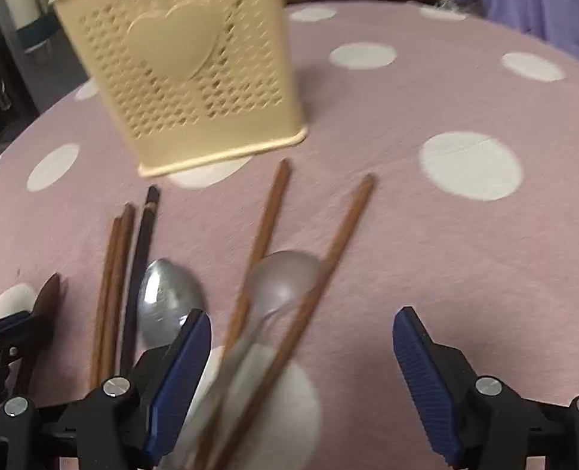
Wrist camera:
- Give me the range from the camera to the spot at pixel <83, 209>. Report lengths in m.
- Estimated at 0.261m.
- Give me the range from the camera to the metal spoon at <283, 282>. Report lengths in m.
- Estimated at 0.185m.
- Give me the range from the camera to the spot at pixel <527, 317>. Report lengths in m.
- Estimated at 0.146m.
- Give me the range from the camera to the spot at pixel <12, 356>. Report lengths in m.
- Estimated at 0.146m.
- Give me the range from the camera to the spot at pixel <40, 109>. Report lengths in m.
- Estimated at 0.757m.
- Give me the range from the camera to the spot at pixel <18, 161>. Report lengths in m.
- Estimated at 0.355m.
